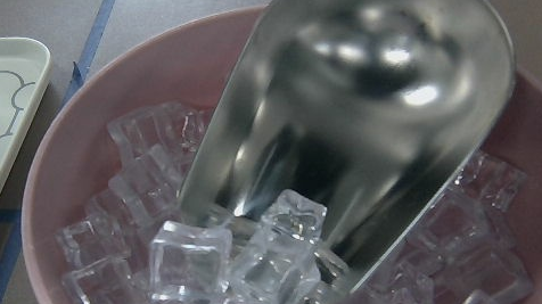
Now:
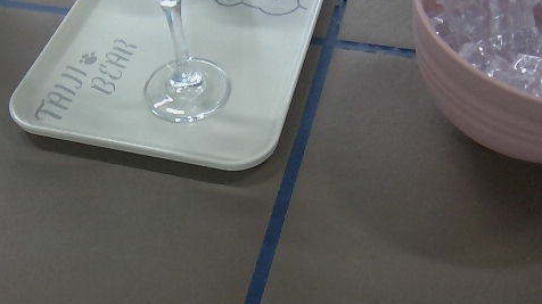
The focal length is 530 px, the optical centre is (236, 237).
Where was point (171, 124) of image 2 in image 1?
out of view
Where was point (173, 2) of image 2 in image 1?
out of view
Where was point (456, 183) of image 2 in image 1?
out of view
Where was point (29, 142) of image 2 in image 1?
out of view
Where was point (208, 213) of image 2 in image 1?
out of view
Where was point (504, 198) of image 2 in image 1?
out of view
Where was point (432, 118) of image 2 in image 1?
out of view
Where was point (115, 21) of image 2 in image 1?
out of view
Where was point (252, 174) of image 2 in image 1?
out of view
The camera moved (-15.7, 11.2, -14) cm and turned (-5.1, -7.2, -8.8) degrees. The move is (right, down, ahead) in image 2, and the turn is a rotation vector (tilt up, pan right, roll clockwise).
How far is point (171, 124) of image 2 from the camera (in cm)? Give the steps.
Match in image 1: out of view, so can't triangulate
Depth ≈ 41.7 cm
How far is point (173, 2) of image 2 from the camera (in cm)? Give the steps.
Match in image 1: out of view, so can't triangulate
Depth ≈ 35.4 cm
